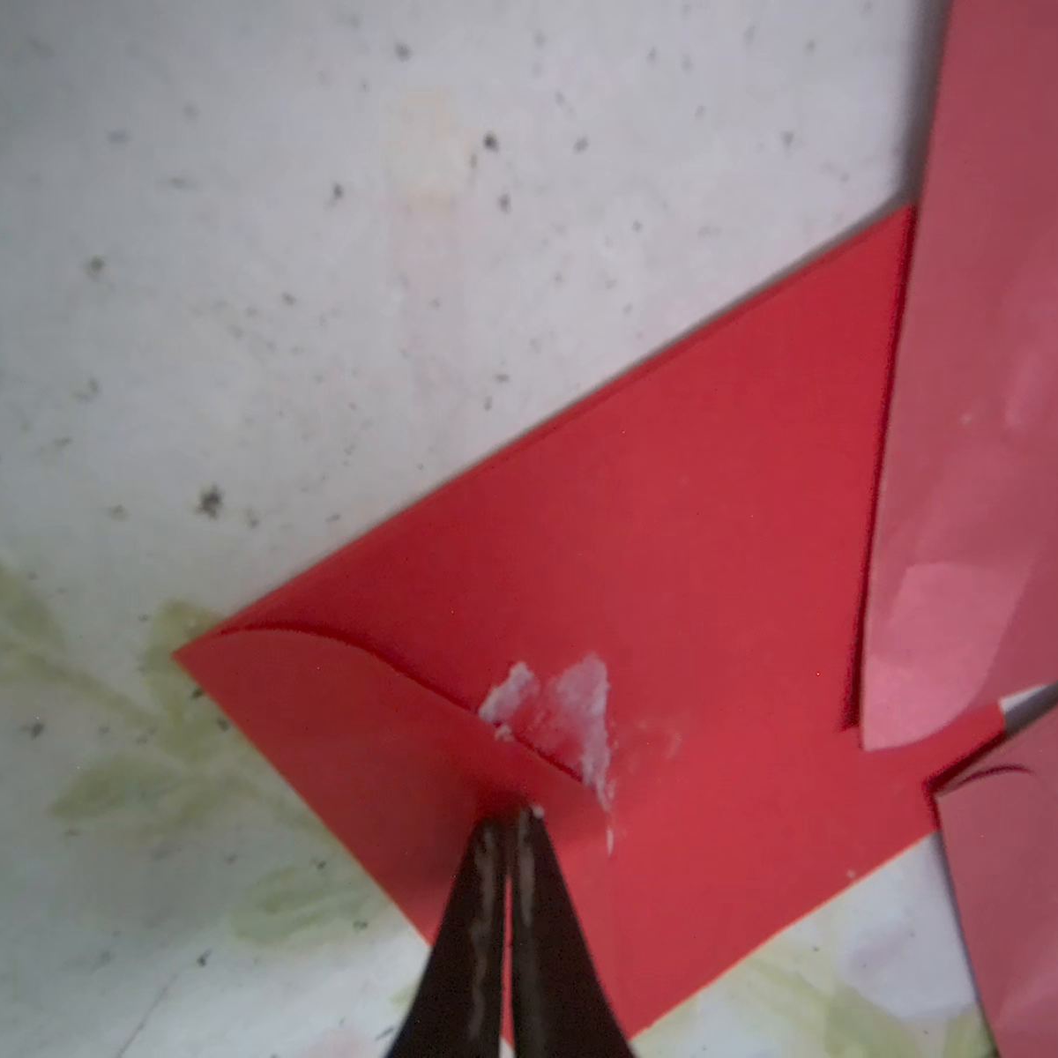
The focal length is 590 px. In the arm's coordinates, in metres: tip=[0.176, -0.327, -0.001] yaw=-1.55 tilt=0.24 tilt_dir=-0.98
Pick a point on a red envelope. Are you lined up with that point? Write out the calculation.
Red envelope: pixel (640, 556)
Where the gripper would land: (508, 850)
Offset right in the image ~ 0.018 m
Offset up in the image ~ 0.048 m
Image right, in the arm's axes = (cos(yaw), sin(yaw)) = (cos(-1.55), sin(-1.55)) = (0.021, -1.000)
Image up, in the arm's axes = (-sin(yaw), cos(yaw)) = (1.000, 0.021)
Move = offset right * image right + offset up * image up = 0.018 * (0.021, -1.000) + 0.048 * (1.000, 0.021) = (0.048, -0.017) m
Target = tip + move = (0.176, -0.327) + (0.048, -0.017) = (0.224, -0.344) m
Distance to move = sqrt(0.048**2 + (-0.017)**2) = 0.051 m
Lined up (within 0.02 m)? 0.051 >= 0.02, so no
